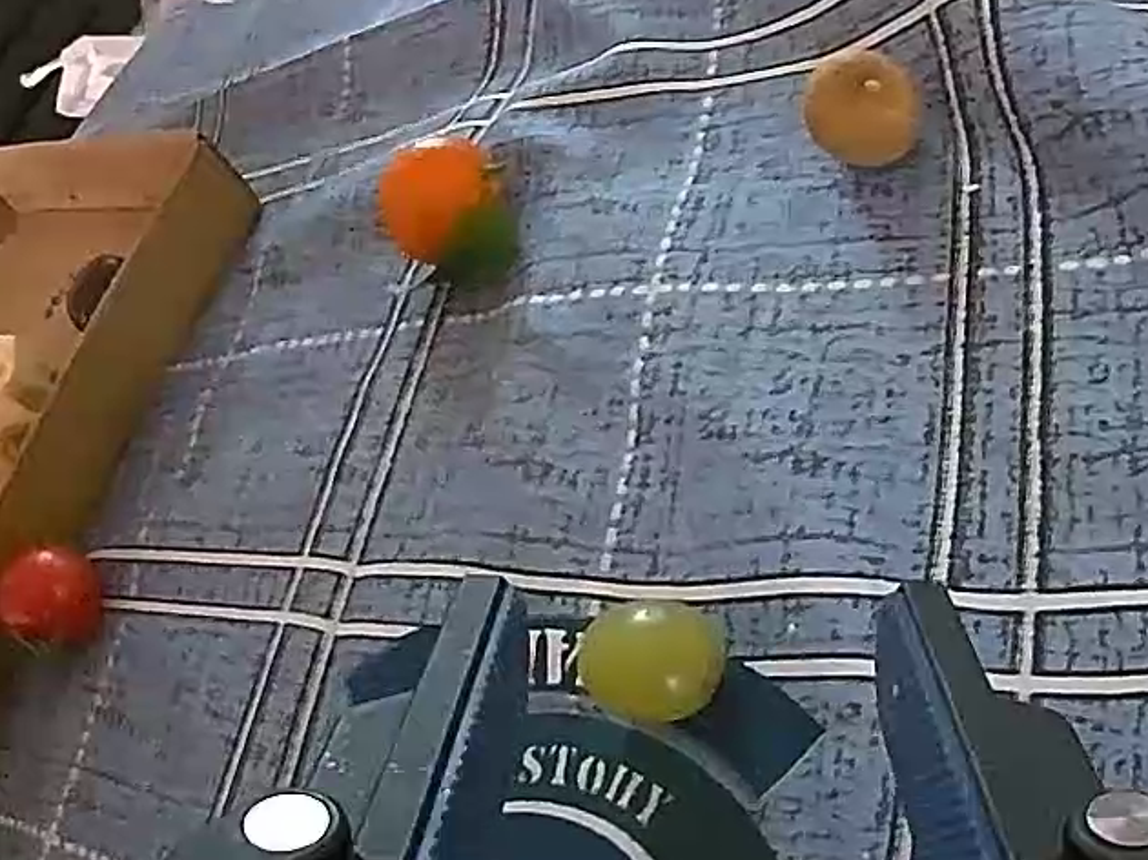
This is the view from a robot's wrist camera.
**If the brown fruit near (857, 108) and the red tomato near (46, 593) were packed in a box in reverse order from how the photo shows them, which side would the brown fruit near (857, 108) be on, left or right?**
left

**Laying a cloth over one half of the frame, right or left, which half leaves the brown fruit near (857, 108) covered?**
right

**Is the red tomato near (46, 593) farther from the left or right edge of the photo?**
right

